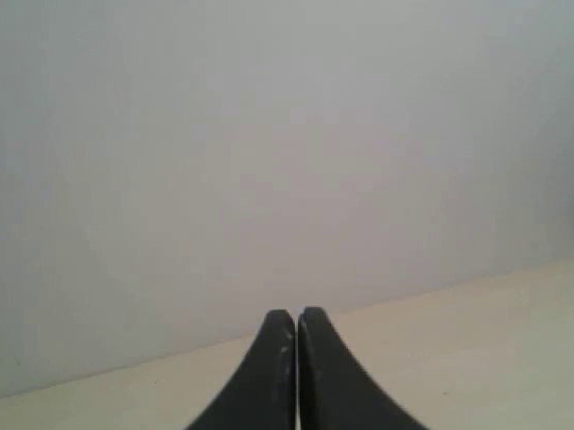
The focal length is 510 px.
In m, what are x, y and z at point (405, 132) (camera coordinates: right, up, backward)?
(0.150, 0.104, -0.649)

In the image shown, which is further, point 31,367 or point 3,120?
point 31,367

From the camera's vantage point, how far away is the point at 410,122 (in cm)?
64.5

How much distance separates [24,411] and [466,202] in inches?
24.67

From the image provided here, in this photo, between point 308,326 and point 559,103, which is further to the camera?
point 559,103

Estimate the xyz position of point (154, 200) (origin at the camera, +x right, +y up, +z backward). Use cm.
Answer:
(-16.8, 1.9, -65.2)

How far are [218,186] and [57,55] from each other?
235 mm

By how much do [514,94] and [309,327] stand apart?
24.84 inches

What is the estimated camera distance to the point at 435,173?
0.67 metres

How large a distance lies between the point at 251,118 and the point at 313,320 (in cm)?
53.5

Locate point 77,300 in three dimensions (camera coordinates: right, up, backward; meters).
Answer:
(-0.274, -0.112, -0.681)

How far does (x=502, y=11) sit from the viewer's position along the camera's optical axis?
61.1 centimetres

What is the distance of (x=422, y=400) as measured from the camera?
0.52 meters

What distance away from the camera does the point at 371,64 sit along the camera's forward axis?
0.62 meters

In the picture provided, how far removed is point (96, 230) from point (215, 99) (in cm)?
22.7

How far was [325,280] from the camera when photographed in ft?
2.30

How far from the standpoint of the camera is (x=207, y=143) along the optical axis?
634mm

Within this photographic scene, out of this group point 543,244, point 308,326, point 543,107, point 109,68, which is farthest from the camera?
point 543,244

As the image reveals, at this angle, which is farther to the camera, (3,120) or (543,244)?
(543,244)

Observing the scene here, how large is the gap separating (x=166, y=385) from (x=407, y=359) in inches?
11.64

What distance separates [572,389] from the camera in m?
0.49

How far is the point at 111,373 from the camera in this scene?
0.70 metres

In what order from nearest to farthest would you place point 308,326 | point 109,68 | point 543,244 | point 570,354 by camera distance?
point 308,326, point 570,354, point 109,68, point 543,244
